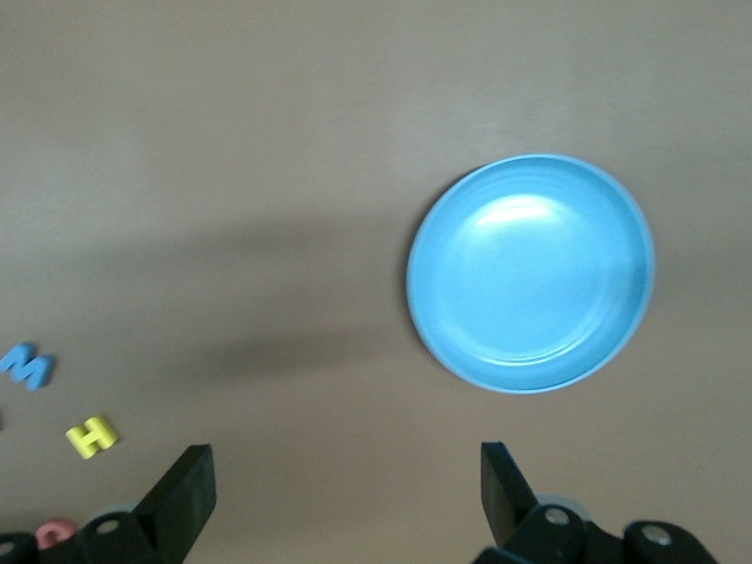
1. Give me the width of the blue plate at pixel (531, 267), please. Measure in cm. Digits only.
20.0
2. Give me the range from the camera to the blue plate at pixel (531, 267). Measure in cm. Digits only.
38.7
